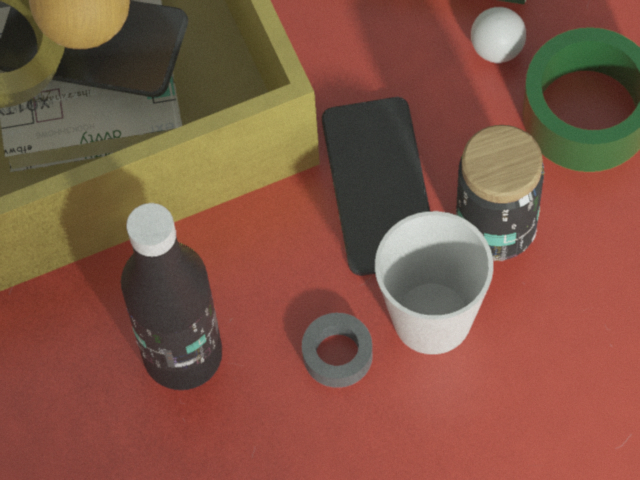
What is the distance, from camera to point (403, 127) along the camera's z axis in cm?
169.9

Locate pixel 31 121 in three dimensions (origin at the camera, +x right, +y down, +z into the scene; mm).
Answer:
(-221, -91, 1687)

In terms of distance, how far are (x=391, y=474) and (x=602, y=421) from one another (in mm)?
159

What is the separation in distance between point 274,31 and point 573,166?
25.7 centimetres

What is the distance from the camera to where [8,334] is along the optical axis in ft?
5.41

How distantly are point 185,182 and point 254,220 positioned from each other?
7.5 cm

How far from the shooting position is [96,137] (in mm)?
1680

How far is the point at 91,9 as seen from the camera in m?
1.60

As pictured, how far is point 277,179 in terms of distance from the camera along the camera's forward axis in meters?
1.69

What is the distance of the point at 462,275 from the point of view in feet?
5.32

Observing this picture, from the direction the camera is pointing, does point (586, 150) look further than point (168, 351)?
Yes

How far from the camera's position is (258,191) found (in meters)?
1.69

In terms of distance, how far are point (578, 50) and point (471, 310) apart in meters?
0.26

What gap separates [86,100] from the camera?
5.554 ft

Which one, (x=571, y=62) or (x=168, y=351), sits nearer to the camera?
(x=168, y=351)

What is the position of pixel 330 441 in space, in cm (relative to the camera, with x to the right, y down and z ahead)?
(0.8, 14.7, 160.7)
